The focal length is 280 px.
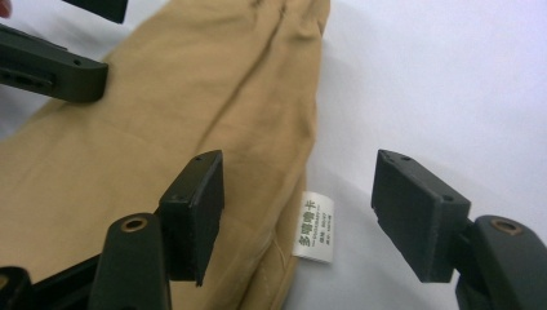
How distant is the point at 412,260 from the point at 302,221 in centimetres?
4.6

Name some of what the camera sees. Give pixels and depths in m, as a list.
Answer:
- small white care label (315, 227): 0.118 m

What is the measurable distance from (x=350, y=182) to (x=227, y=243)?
2.39 inches

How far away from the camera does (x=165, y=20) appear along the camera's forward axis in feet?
0.60

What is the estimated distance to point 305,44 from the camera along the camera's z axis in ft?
0.53

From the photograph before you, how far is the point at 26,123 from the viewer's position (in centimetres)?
16.0

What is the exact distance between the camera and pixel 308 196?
0.12 meters

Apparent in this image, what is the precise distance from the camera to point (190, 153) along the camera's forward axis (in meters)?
0.13

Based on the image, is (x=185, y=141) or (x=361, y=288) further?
(x=185, y=141)

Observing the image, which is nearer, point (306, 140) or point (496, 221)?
point (496, 221)

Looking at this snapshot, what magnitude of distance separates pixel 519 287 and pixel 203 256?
0.220ft

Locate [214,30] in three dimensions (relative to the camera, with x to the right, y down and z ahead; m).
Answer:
(-0.037, -0.080, 0.178)

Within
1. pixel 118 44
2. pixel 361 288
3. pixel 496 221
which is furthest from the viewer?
pixel 118 44

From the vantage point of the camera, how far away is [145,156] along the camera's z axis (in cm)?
13.8

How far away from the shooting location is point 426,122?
0.13 m

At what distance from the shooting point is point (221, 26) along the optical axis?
0.585 ft

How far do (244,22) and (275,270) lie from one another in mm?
150

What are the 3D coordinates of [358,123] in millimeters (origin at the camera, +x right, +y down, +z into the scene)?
(42, -16, 139)
